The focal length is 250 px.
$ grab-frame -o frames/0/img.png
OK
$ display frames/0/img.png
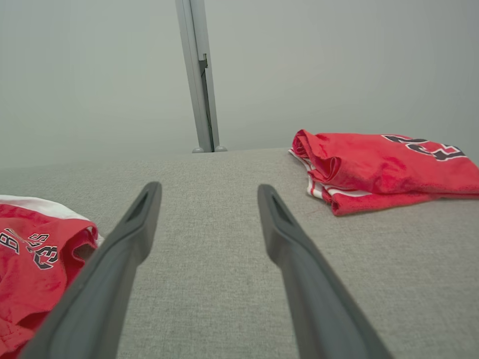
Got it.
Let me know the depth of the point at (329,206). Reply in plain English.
Roughly 28.6cm from the viewpoint.
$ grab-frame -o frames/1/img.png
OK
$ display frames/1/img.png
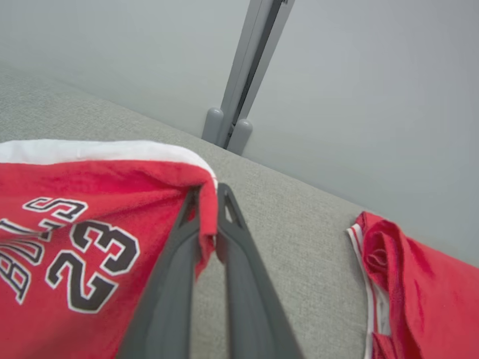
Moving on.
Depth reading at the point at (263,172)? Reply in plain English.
Approximately 29.6cm.
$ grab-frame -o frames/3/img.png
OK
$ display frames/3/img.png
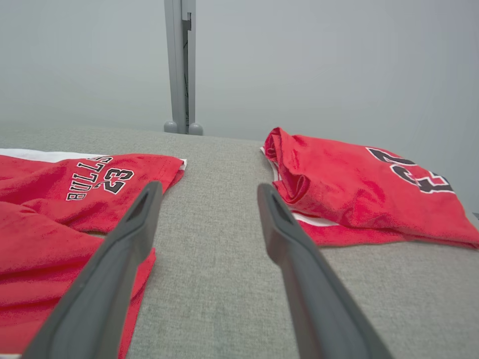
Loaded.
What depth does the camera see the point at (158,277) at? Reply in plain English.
It's 18.2cm away.
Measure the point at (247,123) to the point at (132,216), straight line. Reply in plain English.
It comes to 60.0cm.
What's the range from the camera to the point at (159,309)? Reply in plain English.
The camera is 16.5cm from the point at (159,309).
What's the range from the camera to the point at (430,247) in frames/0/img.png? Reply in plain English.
Its depth is about 23.6cm.
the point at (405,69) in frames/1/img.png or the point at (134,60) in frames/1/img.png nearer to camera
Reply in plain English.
The point at (405,69) in frames/1/img.png is closer to the camera.
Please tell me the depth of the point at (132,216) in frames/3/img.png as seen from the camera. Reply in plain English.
The depth is 8.3cm.
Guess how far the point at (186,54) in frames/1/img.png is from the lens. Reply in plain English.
It's about 48.2cm away.
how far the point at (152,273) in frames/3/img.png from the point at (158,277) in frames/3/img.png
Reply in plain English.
~0.6cm
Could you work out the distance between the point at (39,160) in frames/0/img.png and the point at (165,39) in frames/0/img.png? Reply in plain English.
I'd say 61.9cm.
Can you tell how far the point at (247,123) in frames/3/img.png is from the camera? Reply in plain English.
It's 65.7cm away.
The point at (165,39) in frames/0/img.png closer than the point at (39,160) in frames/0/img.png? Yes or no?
Yes.
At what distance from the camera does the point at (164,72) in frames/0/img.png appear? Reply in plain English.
Somewhere near 63.0cm.
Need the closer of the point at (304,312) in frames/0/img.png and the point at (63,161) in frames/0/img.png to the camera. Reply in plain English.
The closer one is the point at (304,312) in frames/0/img.png.
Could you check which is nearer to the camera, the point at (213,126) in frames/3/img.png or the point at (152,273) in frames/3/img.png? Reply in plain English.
The point at (152,273) in frames/3/img.png is nearer.
